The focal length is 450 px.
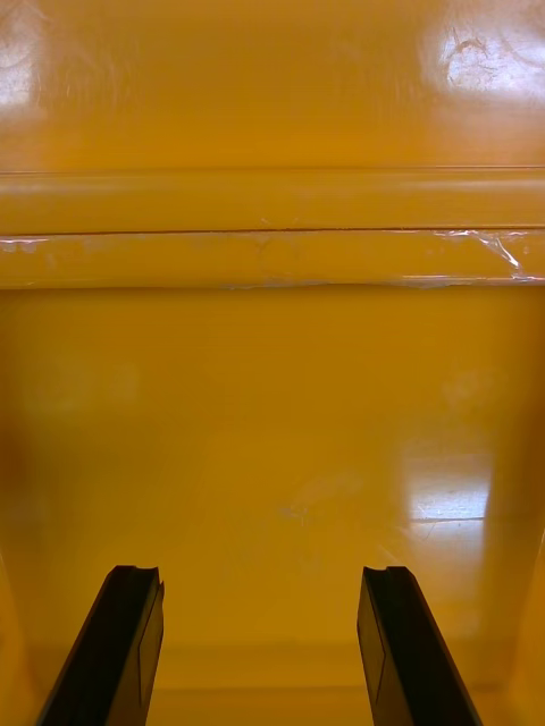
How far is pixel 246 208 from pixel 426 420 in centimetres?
14.5

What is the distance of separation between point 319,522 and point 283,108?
196 millimetres

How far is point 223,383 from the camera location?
8.27 inches

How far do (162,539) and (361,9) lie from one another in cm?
25.4

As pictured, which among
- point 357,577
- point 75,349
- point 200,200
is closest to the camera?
point 200,200

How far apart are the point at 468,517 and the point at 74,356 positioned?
217 millimetres

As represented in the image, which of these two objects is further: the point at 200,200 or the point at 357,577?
the point at 357,577

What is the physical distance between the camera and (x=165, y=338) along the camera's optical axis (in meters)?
0.202

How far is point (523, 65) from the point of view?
16.8cm

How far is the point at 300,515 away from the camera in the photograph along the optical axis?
23.6 cm

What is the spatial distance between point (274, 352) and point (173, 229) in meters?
0.092

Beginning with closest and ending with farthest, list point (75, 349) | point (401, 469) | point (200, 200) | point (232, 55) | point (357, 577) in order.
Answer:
point (200, 200)
point (232, 55)
point (75, 349)
point (401, 469)
point (357, 577)

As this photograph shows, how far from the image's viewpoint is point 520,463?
22.7cm

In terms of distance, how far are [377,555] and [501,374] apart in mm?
117

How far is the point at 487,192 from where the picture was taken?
12.2cm

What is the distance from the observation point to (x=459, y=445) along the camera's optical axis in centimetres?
22.3

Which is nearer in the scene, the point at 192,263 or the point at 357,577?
the point at 192,263

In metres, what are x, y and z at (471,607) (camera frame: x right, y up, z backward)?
(0.122, -0.144, -0.260)

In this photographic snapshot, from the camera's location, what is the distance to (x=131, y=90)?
16.9cm

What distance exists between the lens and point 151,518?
0.235 m

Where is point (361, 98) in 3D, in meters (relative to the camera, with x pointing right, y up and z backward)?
(0.038, 0.102, -0.171)

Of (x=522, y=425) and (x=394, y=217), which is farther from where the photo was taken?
(x=522, y=425)

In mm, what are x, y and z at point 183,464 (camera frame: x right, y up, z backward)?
(-40, -51, -224)
